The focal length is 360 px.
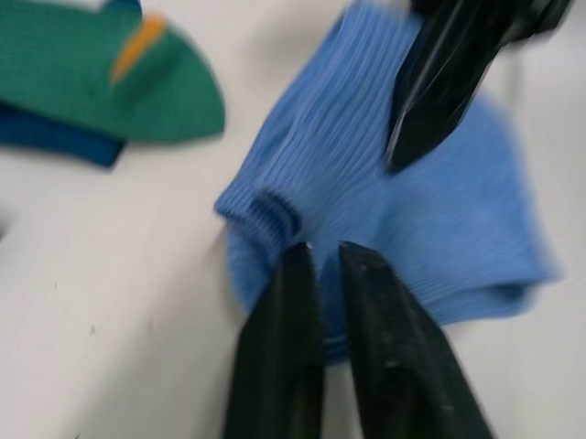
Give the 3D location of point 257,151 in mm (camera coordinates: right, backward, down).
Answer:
(-11, -111, -20)

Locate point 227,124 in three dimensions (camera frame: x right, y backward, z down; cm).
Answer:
(-3.3, -17.8, -4.5)

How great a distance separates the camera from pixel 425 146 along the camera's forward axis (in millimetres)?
123

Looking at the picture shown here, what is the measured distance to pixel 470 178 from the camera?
127mm

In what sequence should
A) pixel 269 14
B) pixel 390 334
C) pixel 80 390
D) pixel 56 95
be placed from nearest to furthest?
pixel 390 334 → pixel 80 390 → pixel 56 95 → pixel 269 14

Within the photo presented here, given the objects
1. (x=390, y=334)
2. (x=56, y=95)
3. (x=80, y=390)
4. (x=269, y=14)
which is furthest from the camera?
(x=269, y=14)

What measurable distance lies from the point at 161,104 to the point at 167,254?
0.066 m

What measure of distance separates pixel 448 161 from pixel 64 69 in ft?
0.491

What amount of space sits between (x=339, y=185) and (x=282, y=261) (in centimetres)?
4.0

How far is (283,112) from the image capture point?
0.365ft

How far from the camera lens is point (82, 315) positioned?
12.0cm

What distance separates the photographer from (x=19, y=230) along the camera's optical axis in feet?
0.445

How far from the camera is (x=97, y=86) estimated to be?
0.143m

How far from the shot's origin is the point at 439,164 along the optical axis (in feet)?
0.415

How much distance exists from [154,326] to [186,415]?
0.030m

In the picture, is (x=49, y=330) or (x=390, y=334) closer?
(x=390, y=334)

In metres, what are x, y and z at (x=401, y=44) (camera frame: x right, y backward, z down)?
(0.035, -0.118, -0.057)

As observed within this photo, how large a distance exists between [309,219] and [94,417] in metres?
0.085

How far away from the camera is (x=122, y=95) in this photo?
14.7 cm

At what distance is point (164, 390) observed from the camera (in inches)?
4.29

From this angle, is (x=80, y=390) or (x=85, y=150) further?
(x=85, y=150)

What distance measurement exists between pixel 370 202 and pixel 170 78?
0.341 feet
